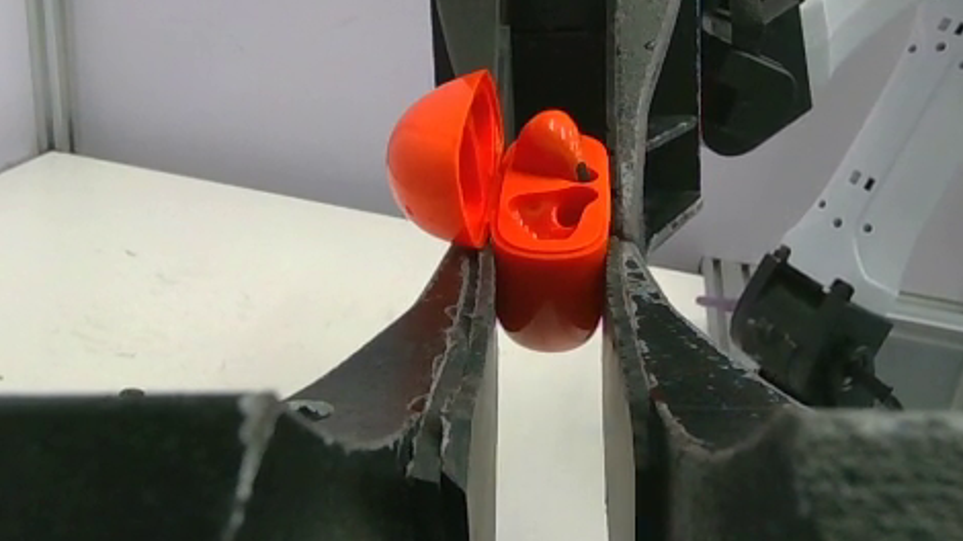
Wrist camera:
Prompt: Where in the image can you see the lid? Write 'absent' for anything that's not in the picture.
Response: x=443, y=156

